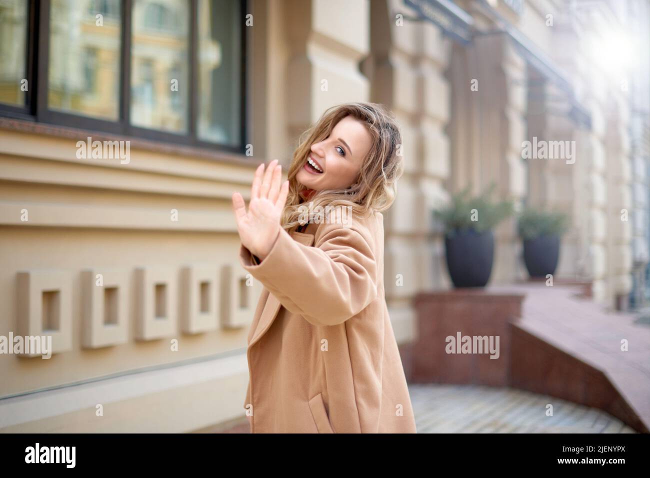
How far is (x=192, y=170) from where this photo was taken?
154 inches

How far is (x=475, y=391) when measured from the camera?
5992 mm

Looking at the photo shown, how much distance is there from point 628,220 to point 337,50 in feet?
41.9

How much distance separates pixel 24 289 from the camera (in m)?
2.99

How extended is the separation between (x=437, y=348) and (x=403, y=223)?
49.8 inches

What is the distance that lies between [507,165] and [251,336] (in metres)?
8.00

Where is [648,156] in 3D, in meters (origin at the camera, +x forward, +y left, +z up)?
(14.97, -7.41, 1.89)

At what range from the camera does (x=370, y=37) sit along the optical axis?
6.39 meters

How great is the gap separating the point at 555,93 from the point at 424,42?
18.9 ft

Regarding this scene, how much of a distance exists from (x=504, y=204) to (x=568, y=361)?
75.2 inches

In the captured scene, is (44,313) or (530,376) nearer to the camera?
(44,313)

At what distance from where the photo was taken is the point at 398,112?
643 cm

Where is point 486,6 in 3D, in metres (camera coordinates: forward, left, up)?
(6.50, -1.61, 2.31)

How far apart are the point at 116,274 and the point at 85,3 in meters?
1.50

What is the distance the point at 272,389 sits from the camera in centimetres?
182

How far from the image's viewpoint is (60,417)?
3.03 meters

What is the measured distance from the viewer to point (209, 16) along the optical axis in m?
4.53

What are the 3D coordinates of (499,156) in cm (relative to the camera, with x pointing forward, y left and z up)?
(935, -250, 118)
